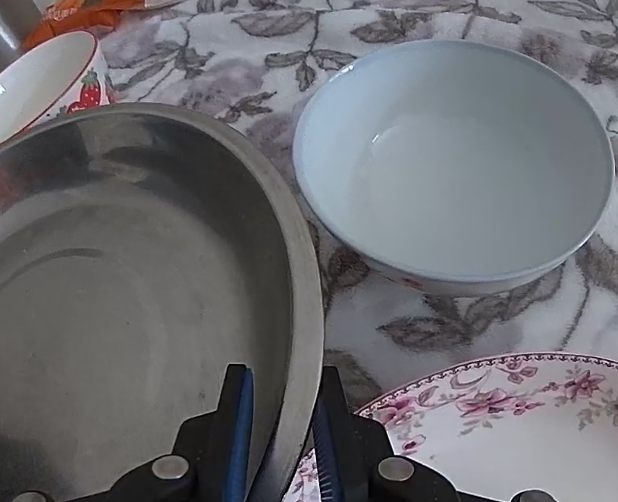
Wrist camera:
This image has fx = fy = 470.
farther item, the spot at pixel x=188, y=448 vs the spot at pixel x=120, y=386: the spot at pixel x=120, y=386
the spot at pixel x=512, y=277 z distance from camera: 5 in
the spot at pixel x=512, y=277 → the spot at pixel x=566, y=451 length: 3 in
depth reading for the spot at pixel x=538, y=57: 9 in
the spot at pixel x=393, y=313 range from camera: 7 in
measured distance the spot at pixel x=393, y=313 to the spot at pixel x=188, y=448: 4 in
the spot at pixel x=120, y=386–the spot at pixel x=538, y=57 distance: 11 in
